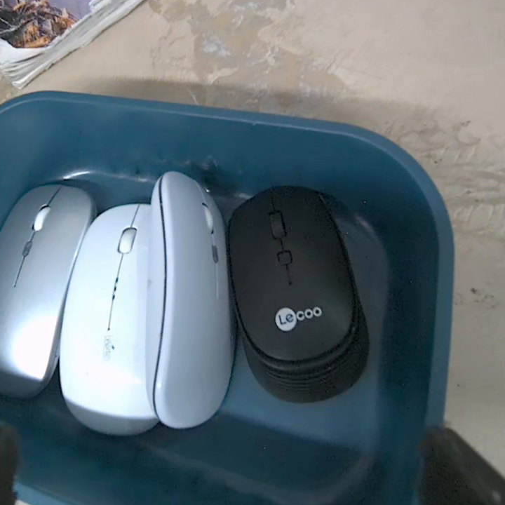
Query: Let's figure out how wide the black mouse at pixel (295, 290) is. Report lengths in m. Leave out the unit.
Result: 0.057
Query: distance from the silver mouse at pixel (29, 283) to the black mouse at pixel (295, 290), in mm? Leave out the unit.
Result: 145
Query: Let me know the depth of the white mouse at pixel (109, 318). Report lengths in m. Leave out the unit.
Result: 0.234
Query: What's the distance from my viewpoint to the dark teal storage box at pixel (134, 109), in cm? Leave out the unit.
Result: 23.7
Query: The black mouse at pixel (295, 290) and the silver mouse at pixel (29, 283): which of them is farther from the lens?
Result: silver mouse
